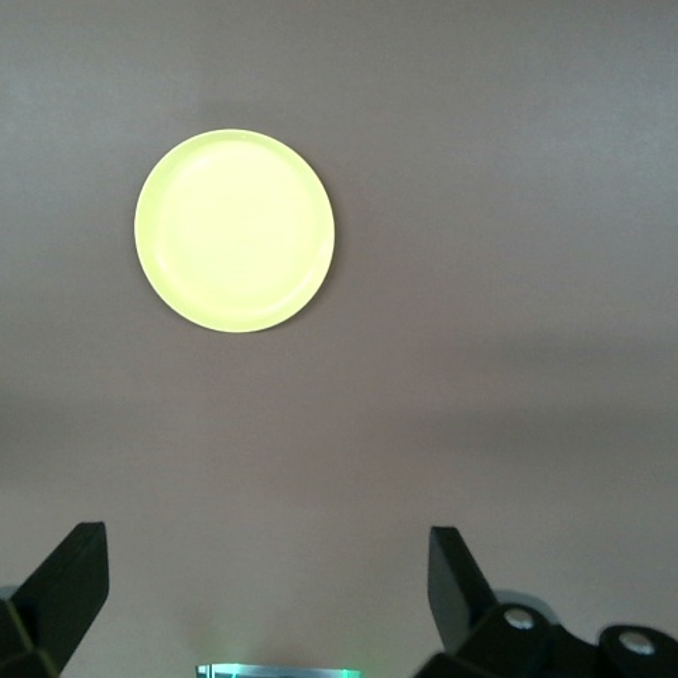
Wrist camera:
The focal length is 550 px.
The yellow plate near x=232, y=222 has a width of 18.1 centimetres.
